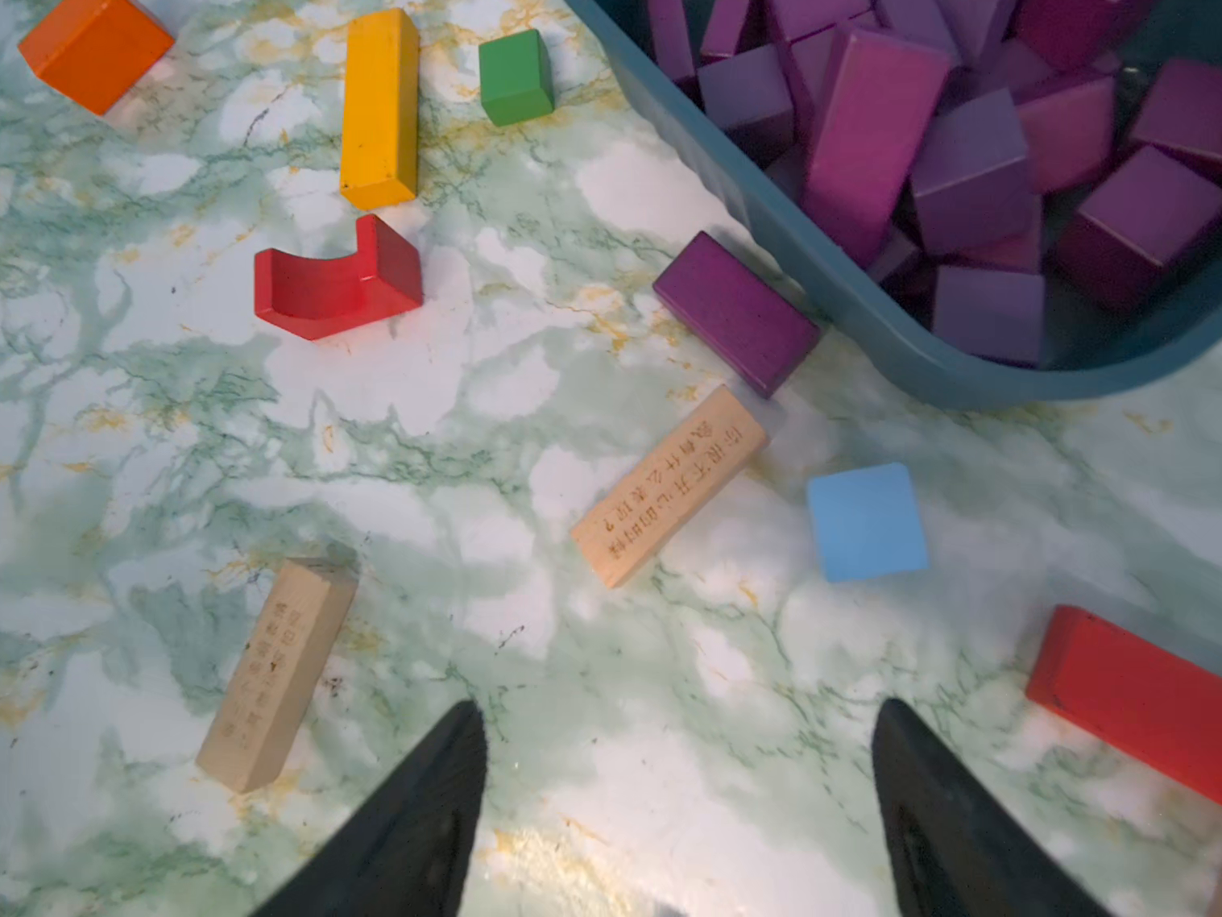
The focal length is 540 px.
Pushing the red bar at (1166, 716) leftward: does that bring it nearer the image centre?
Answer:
yes
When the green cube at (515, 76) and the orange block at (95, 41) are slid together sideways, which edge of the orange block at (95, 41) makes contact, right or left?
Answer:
right
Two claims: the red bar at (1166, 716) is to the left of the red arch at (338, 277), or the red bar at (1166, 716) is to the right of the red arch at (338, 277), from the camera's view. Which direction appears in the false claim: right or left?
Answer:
left
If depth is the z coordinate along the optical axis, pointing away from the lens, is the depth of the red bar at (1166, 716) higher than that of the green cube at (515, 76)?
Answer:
no
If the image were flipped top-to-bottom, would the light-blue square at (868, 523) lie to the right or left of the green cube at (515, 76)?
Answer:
right
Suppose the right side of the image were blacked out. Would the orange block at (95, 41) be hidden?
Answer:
no
